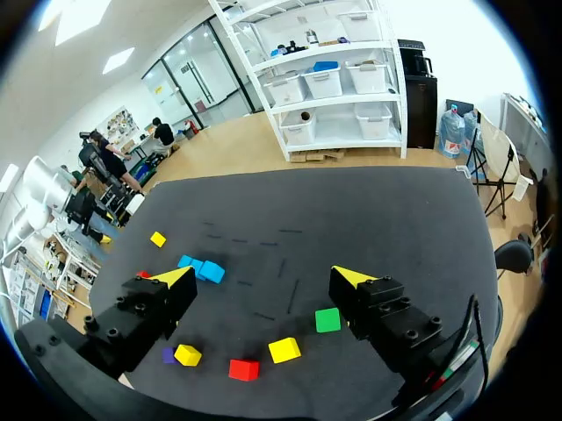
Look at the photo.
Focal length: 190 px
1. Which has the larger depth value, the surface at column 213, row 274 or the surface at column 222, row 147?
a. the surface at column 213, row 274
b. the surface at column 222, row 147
b. the surface at column 222, row 147
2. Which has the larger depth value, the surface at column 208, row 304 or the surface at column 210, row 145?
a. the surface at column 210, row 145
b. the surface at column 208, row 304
a. the surface at column 210, row 145
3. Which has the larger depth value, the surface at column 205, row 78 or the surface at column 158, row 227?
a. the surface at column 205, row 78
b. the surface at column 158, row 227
a. the surface at column 205, row 78
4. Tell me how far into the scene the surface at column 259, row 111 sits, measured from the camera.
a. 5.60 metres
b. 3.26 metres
b. 3.26 metres
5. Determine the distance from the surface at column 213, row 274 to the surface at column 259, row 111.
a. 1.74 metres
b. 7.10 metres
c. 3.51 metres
c. 3.51 metres
